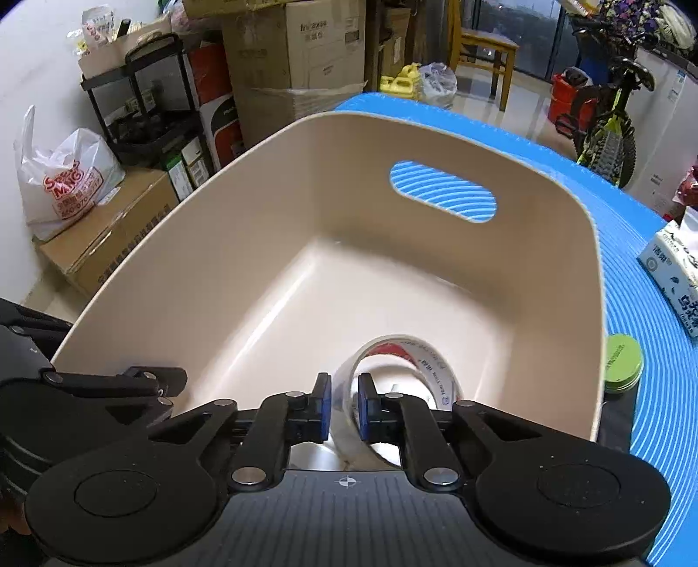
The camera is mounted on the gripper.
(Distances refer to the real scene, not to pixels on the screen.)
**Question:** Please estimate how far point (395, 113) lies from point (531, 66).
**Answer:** 2781 millimeters

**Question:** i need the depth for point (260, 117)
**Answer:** 841 millimeters

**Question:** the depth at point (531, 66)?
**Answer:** 1920 millimeters

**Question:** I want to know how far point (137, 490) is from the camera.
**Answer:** 45 millimeters

